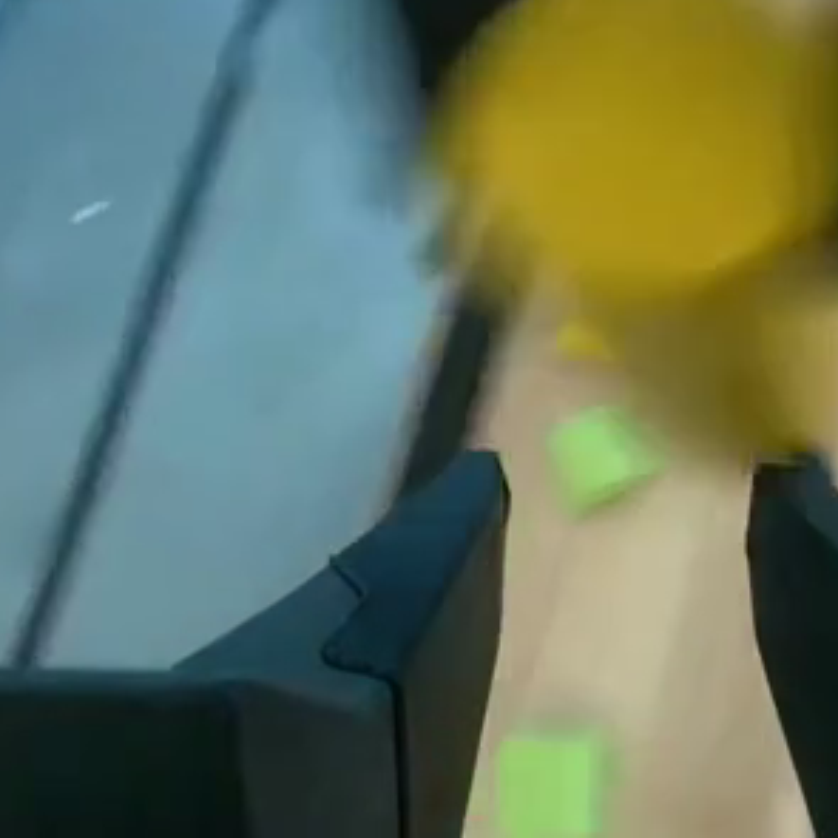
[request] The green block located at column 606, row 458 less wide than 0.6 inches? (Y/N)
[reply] N
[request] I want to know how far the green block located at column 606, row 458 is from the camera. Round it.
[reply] 13 inches
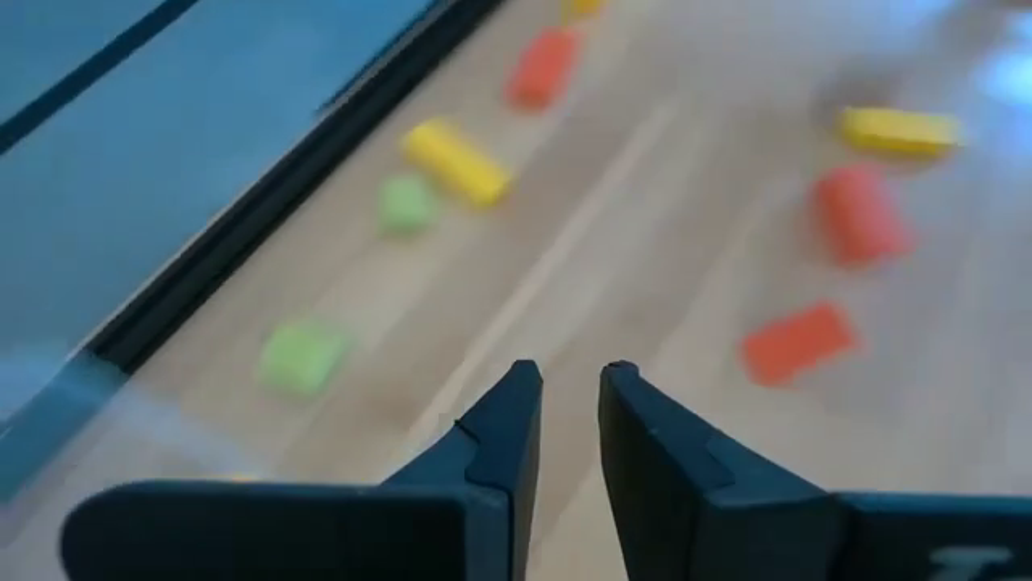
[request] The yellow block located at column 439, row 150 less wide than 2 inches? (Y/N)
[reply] Y
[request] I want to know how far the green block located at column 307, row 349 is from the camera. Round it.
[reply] 11 inches
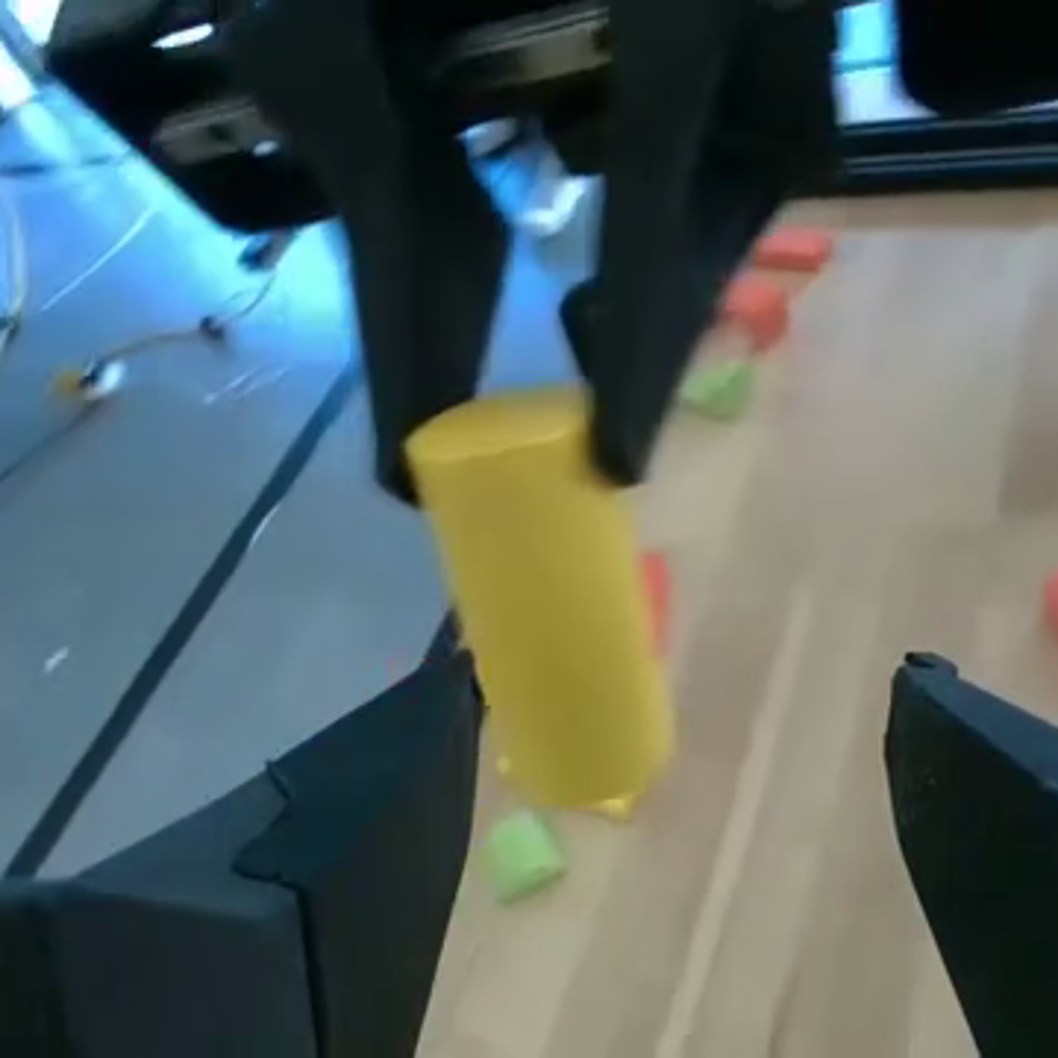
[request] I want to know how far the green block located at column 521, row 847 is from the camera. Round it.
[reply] 18 inches
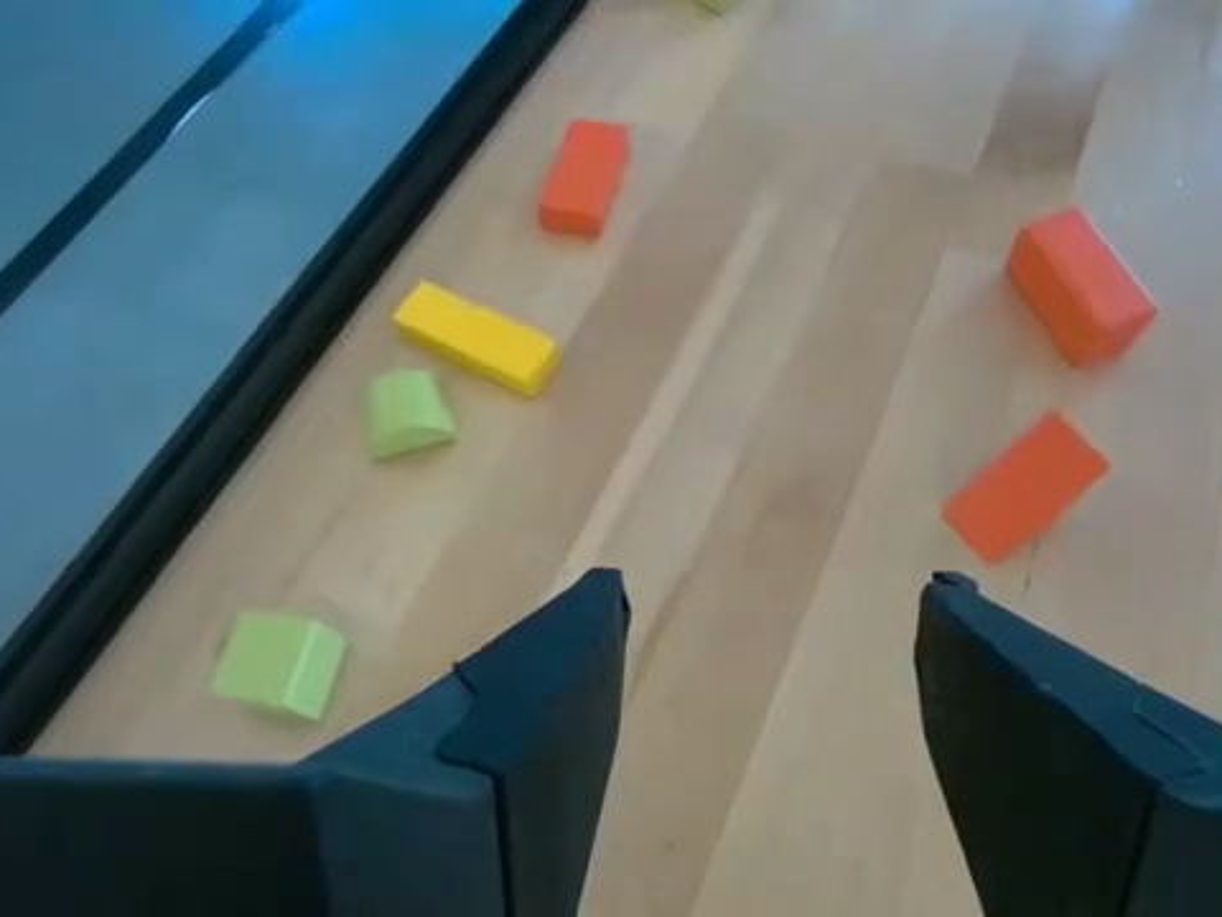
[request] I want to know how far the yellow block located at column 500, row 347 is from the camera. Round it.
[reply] 14 inches
